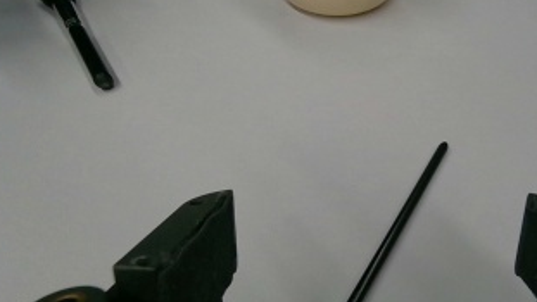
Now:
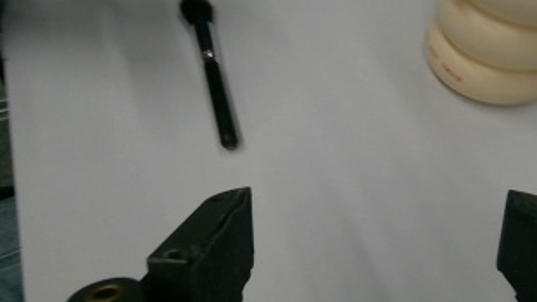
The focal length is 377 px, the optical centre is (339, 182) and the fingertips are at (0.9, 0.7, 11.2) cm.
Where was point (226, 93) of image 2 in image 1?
[96, 48]
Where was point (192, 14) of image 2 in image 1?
out of view
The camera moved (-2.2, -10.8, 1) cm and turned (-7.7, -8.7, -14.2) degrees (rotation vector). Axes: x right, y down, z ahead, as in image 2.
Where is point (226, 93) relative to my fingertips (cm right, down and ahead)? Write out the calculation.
Match in image 1: (96, 48)
Lens distortion: small
Corrected for the turn = (96, 48) rotated by (7.7, 8.7, 14.2) degrees = (202, -48)
Shift in y = -48 - 93 = -141 px
Pixels from centre = -48 - 182 = -230 px
Depth = (focal length * move down - pixels from centre * move ahead) / shift = (377 * (-10.8) - (-230) * 1) / (-141) = (-4071.6 - (-230)) / (-141) = -3841.6 / (-141) = 27.2 cm
Right of the camera = (x - centre x) * depth / focal length = (226 - 339) * 27.2 / 377 = -8.2 cm
Down from the camera = (y - centre y) * depth / focal length = (93 - 182) * 27.2 / 377 = -6.4 cm
Offset = (right, down, depth) - fingertips = (-8.2, -6.4, 27.2) - (0.9, 0.7, 11.2) = (-9.1, -7.1, 16.0) cm
Between the fingers? no
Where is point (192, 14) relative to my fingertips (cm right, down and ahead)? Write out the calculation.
Match in image 1: out of view, so can't triangulate
Depth ~ 29.7 cm
Right of the camera ~ -11.7 cm
Down from the camera ~ -13.4 cm
Offset = (right, down, depth) - fingertips = (-11.7, -13.4, 29.7) - (0.9, 0.7, 11.2) = (-12.6, -14.1, 18.5) cm
Between the fingers? no
